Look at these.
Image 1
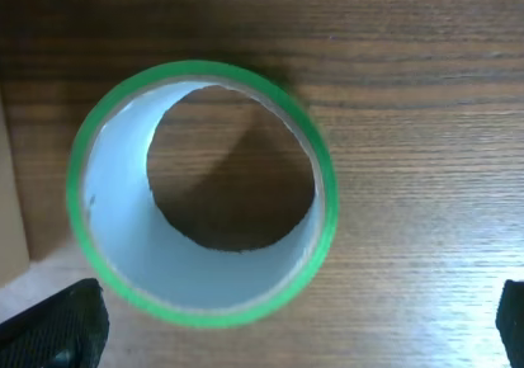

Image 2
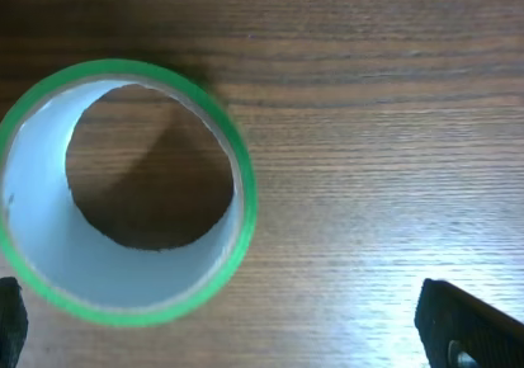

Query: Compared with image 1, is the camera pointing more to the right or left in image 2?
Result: Right
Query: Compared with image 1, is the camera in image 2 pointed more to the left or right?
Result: Right
